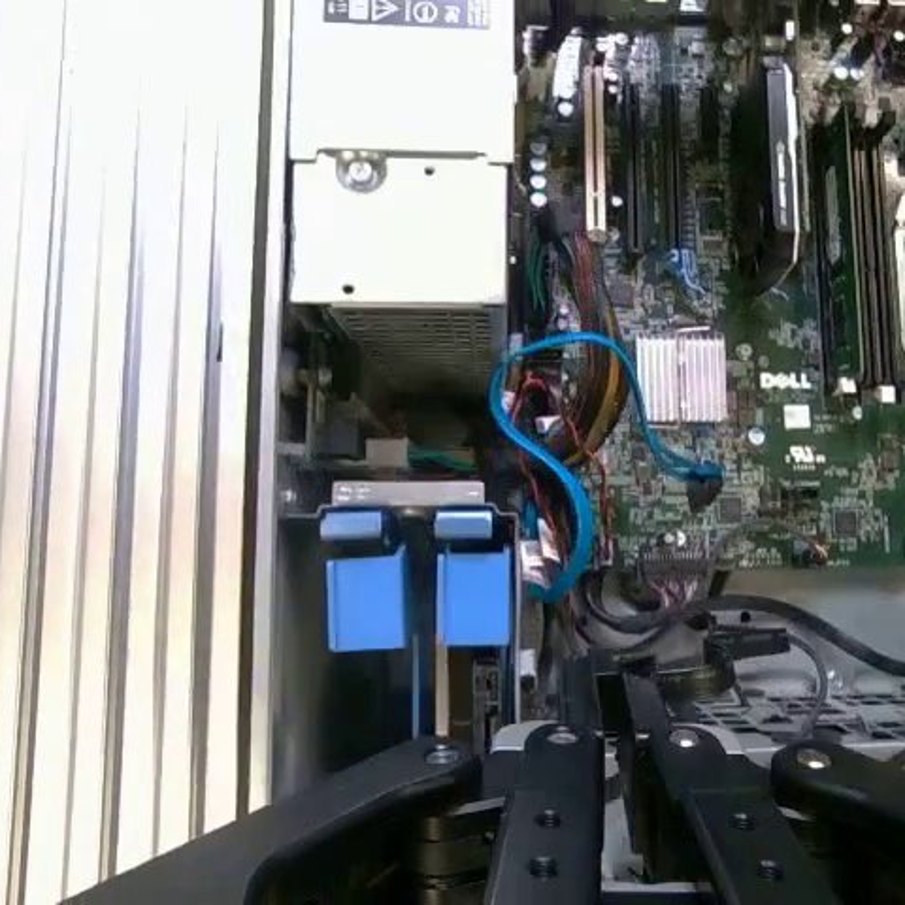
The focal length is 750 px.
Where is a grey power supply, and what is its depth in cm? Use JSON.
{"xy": [402, 206], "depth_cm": 21.5}
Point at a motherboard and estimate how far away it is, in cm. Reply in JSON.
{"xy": [885, 376], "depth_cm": 36.2}
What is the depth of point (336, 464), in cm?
24.1
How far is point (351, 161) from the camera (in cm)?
21.5
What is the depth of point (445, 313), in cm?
22.1
